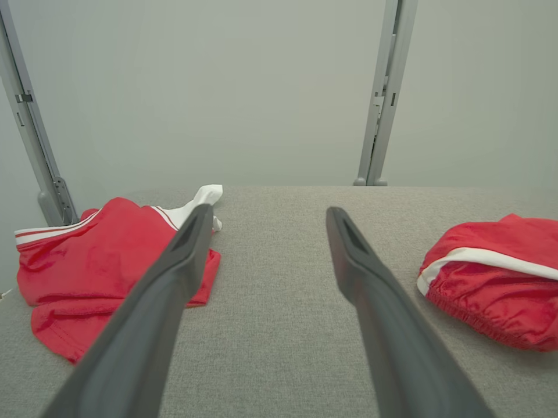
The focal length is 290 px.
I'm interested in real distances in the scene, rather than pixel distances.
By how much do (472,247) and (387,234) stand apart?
0.419ft

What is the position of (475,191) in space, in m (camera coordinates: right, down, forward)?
(0.376, -0.034, 0.558)

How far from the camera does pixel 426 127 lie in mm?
849

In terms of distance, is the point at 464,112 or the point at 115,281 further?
the point at 464,112

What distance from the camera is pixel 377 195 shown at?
1.699 ft

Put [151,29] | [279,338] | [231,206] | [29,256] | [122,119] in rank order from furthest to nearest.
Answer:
[122,119]
[151,29]
[231,206]
[29,256]
[279,338]

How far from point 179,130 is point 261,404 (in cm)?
76.7

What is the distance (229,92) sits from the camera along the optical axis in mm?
776

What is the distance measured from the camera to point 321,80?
77.6 centimetres

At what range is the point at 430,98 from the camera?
807mm

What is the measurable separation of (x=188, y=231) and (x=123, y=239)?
272 millimetres

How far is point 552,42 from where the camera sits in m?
0.74

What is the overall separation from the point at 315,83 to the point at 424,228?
20.90 inches

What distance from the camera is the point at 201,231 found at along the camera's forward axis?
0.09 m

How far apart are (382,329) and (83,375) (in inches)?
2.51

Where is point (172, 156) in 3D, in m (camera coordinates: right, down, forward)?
(-0.330, -0.164, 0.857)

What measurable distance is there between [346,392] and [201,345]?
0.416 ft

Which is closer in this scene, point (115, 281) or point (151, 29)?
point (115, 281)

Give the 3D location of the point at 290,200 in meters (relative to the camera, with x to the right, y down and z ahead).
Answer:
(0.020, -0.016, 0.492)

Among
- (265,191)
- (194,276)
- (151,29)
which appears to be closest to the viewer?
(194,276)

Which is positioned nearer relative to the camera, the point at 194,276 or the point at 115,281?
the point at 194,276

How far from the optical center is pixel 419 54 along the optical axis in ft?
2.47

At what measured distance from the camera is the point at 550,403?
0.23 meters
